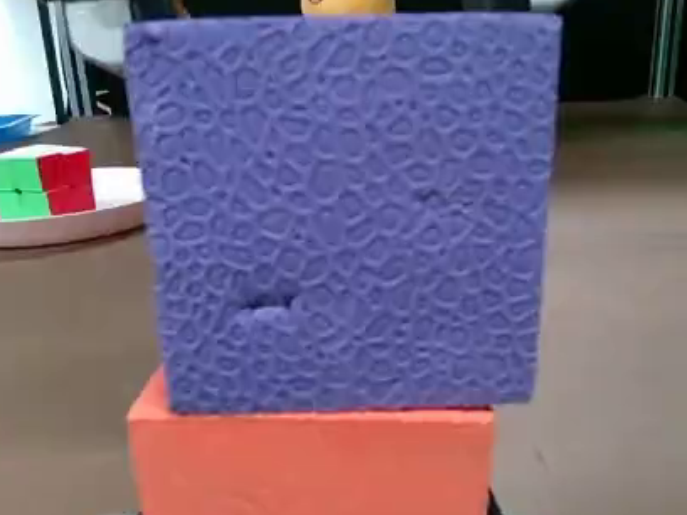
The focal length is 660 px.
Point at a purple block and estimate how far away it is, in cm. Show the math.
Pixel: (349, 170)
Opposite edges: (147, 218), (544, 207)
Size in the image = sqrt((544 - 147)**2 + (218 - 207)**2) = 397 px
True size ~ 5.3 cm
Depth = focal length * true size / size in the image = 660 * 5.3 / 397 = 8.8 cm
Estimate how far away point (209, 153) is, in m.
0.08
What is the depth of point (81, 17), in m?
0.20
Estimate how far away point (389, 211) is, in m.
0.09
